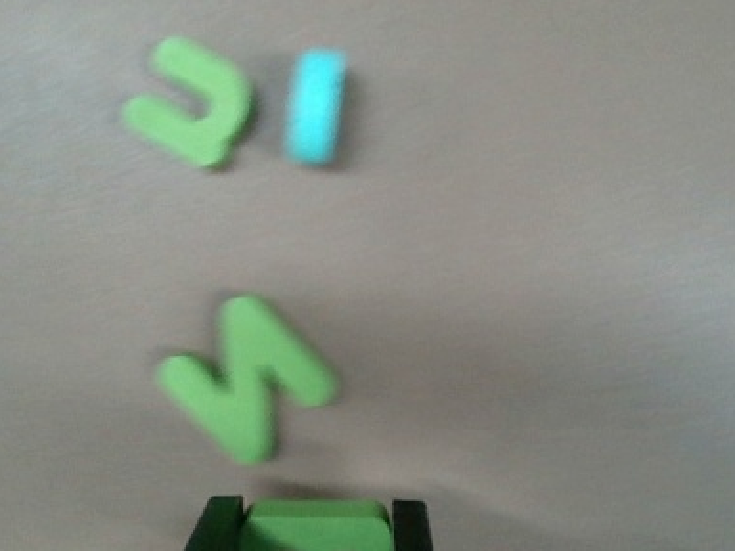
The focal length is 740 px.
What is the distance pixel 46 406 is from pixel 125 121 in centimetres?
7.0

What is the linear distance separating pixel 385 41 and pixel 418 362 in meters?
0.076

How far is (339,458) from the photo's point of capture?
0.179 metres

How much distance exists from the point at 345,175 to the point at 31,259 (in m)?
0.077

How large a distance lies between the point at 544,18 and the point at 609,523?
12.3 cm

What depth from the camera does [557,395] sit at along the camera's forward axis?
180 mm

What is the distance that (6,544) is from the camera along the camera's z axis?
0.583 feet

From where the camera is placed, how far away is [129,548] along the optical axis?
179 millimetres

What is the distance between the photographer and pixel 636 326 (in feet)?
0.588

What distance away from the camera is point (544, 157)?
0.577 feet

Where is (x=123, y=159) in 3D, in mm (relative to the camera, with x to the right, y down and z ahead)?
(-57, -27, 173)

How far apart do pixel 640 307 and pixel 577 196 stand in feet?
0.102

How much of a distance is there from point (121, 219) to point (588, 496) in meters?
0.131

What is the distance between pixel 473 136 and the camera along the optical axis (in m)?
0.175

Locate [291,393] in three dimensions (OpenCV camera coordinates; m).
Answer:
(-0.018, 0.028, 0.178)

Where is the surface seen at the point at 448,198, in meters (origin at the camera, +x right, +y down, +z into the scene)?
(0.019, -0.018, 0.176)

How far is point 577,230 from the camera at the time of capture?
0.581 feet

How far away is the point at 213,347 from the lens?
0.177 meters
